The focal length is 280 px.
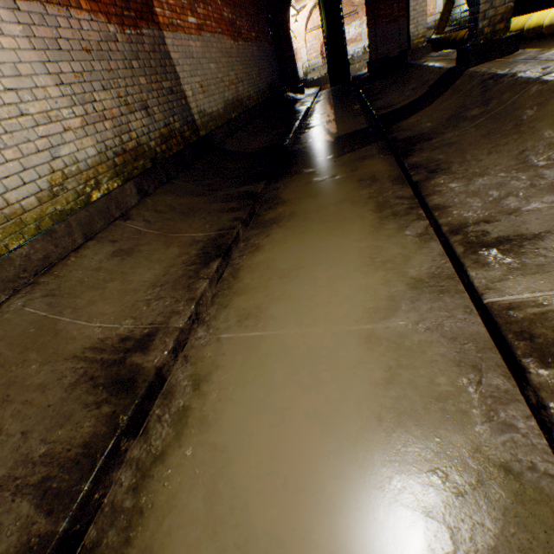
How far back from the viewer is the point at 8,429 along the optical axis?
1.39m

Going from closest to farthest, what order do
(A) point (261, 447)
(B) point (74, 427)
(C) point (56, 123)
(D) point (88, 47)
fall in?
(A) point (261, 447)
(B) point (74, 427)
(C) point (56, 123)
(D) point (88, 47)

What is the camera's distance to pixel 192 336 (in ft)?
6.07

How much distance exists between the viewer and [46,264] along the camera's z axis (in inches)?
91.3

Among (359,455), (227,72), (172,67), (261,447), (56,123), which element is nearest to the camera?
(359,455)

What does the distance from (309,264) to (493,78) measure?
3.46m

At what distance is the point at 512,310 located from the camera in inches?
46.5

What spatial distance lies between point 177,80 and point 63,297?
14.2 feet

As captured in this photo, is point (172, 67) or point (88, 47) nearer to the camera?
point (88, 47)

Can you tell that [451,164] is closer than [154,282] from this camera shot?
No

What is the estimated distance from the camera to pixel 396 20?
1109 centimetres

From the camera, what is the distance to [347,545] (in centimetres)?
85

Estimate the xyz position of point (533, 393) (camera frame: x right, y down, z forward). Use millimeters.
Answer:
(882, 400, 952)

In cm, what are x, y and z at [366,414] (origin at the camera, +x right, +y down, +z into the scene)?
(37, 56, 114)

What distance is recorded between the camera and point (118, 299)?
2135 millimetres

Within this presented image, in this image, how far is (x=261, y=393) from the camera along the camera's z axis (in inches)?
53.4

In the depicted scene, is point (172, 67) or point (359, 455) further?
point (172, 67)

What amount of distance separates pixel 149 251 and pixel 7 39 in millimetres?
2063

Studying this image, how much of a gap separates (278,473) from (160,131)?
4.55 meters

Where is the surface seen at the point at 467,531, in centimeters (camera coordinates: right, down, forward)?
(55, 74, 80)

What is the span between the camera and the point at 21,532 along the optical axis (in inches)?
40.6

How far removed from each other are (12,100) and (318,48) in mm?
28421

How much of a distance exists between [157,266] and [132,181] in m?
1.53
